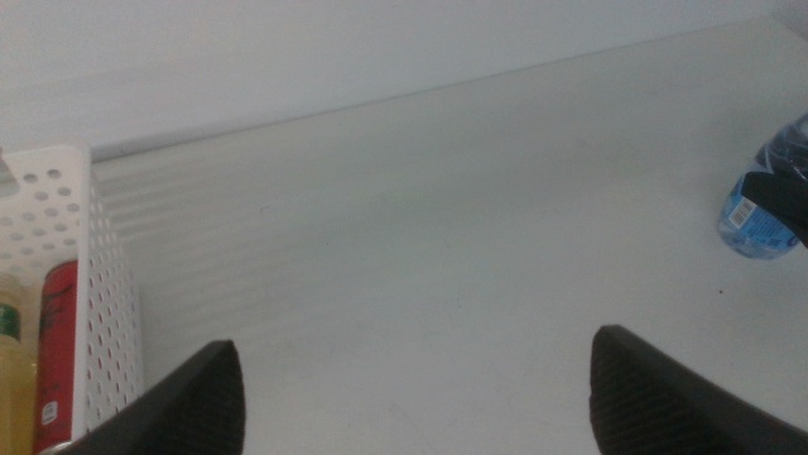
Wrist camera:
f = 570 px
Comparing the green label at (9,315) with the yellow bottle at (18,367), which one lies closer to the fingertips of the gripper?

the yellow bottle

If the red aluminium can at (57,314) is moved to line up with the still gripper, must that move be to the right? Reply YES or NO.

YES

